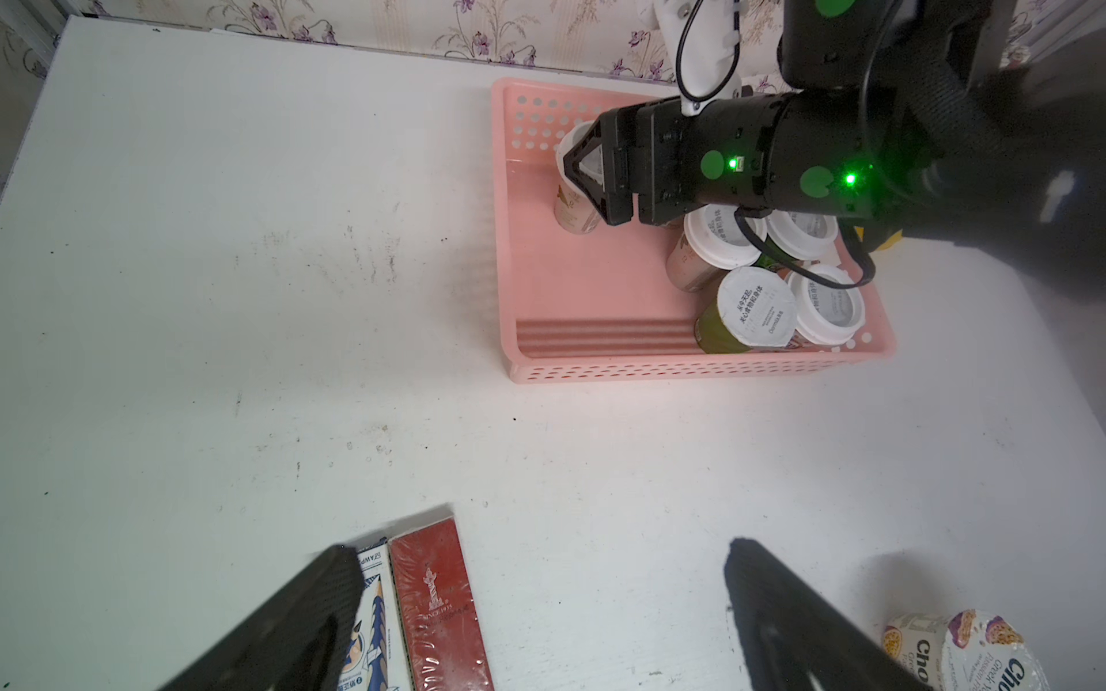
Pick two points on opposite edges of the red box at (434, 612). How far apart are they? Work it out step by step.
Actual span ≈ 4.7 cm
Endpoints: (402, 620), (474, 604)
Apparent span = √((474 − 402)² + (620 − 604)²) = 74 px
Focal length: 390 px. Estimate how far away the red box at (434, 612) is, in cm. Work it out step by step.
Depth = focal length × actual span / apparent span = 390 × 4.7 / 74 = 24.8 cm
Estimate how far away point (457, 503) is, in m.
0.301
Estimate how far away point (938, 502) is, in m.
0.383
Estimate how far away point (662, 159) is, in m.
0.233
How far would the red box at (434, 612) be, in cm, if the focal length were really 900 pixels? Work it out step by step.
Depth = focal length × actual span / apparent span = 900 × 4.7 / 74 = 57.2 cm
